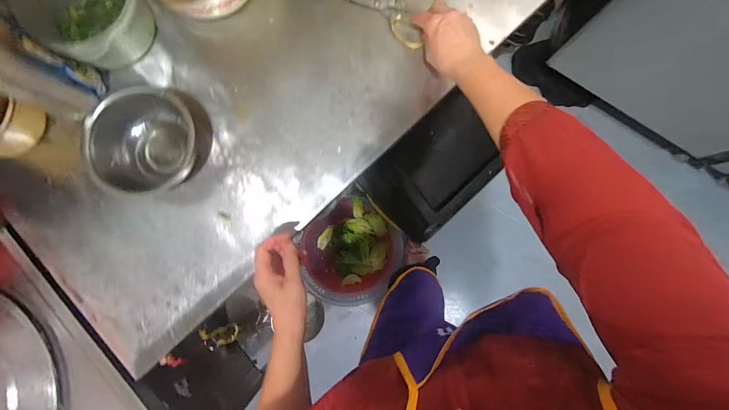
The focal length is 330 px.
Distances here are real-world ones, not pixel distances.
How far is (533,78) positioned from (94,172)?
1.412m

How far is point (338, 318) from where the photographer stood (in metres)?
1.244

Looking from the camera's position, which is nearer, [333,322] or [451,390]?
[451,390]

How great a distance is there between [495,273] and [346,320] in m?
0.588

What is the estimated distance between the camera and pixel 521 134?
332mm

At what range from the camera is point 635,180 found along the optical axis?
0.269m

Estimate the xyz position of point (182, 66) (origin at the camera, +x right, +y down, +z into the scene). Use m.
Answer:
(-0.311, -0.236, 0.556)

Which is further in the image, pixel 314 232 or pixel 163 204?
pixel 314 232

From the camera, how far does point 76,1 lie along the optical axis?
1.699ft

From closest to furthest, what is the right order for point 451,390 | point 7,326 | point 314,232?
point 451,390 < point 7,326 < point 314,232

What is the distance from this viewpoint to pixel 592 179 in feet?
0.929

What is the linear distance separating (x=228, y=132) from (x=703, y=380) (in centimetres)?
57.9

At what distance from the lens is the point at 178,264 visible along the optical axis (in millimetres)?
517

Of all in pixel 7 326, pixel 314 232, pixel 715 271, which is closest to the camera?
pixel 715 271

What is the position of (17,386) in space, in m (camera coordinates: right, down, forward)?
(-0.596, 0.311, 0.559)

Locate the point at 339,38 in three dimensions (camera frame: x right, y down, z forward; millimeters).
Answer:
(-41, -276, 538)

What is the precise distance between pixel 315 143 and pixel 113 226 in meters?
0.347

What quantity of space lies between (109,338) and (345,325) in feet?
2.725

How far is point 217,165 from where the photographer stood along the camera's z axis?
528 millimetres

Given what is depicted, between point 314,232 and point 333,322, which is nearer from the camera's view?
point 314,232

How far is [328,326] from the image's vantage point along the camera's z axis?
124.8 cm

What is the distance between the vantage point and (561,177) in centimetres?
29.7

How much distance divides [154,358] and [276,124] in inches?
16.31
